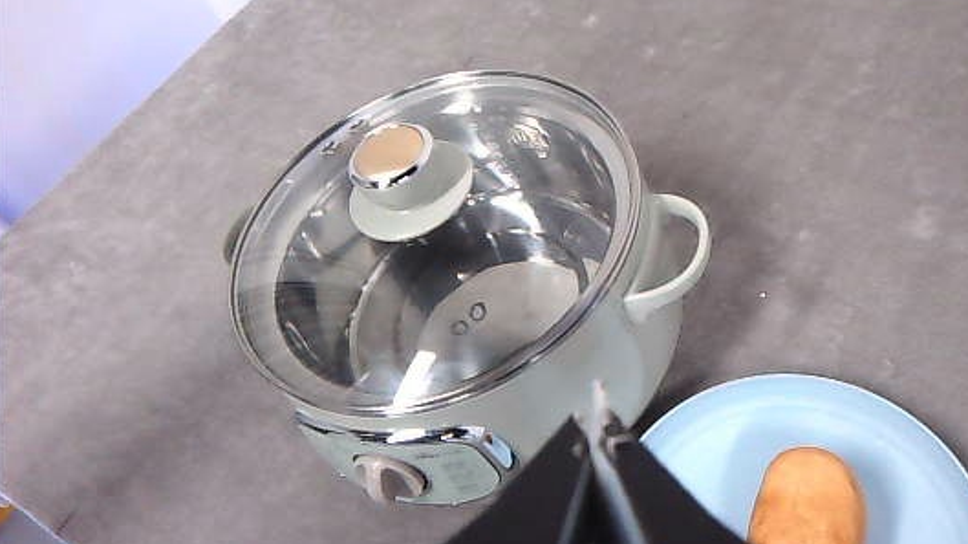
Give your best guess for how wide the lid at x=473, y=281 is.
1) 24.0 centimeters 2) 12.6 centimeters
1
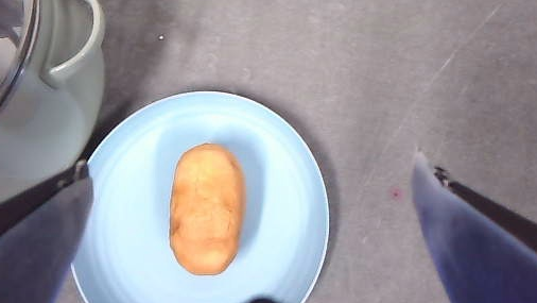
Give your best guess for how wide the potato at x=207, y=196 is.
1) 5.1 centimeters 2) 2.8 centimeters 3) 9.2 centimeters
1
